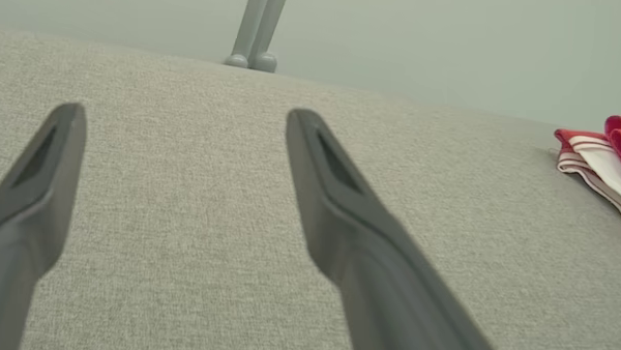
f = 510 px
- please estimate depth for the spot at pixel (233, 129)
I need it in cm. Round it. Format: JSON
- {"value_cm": 37}
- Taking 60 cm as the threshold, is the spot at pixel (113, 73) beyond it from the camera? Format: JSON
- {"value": false}
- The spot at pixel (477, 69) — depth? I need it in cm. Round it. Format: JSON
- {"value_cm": 99}
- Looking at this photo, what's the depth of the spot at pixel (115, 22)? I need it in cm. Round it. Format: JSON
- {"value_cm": 68}
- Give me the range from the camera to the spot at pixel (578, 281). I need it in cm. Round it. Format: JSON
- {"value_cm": 38}
